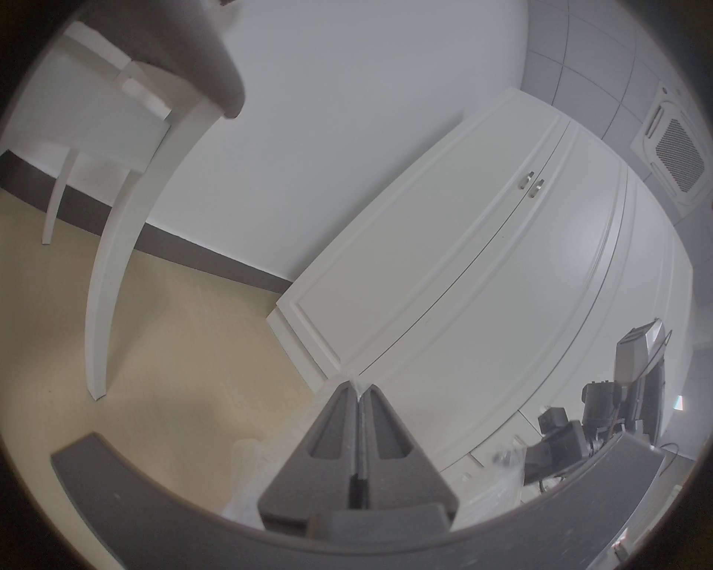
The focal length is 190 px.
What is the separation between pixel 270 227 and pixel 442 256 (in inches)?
24.48

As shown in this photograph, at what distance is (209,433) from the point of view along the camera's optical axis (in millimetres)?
246

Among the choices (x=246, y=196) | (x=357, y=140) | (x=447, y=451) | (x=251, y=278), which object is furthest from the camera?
(x=251, y=278)

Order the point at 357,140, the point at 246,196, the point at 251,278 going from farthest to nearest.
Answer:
1. the point at 251,278
2. the point at 357,140
3. the point at 246,196

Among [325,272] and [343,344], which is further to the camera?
[325,272]

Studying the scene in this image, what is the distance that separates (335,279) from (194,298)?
45.7 cm

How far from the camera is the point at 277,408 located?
0.431 m

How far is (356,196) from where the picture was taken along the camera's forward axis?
34.38 inches

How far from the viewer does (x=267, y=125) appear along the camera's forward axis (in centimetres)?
41.7

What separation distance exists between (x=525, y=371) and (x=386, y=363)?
1.316 ft

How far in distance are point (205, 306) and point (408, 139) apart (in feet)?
3.563

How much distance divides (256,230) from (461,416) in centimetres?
90.2

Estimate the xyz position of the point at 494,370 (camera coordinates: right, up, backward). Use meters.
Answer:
(0.378, -0.231, -0.428)

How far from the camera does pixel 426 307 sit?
529 millimetres

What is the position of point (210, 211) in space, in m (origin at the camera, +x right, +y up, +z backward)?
(-0.448, 0.230, -0.483)

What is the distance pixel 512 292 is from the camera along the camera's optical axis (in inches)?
17.83

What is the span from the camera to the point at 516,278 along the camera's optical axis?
45.5 cm

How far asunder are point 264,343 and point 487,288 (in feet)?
2.370

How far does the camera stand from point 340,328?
60.0cm

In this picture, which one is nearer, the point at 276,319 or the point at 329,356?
the point at 329,356

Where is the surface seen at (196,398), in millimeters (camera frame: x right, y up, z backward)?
(-320, -227, -281)

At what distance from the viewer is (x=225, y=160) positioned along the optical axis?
413 mm

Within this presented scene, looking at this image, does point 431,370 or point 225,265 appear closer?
point 431,370
